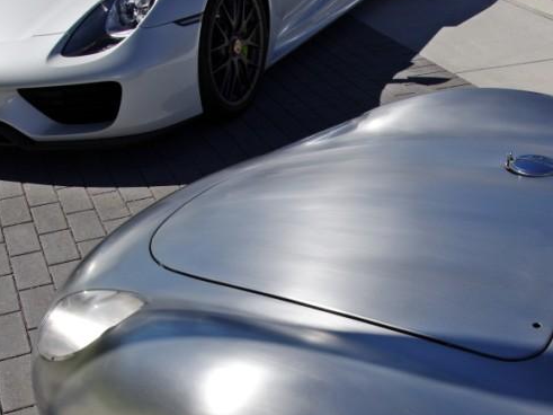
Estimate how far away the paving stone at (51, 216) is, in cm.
391.0
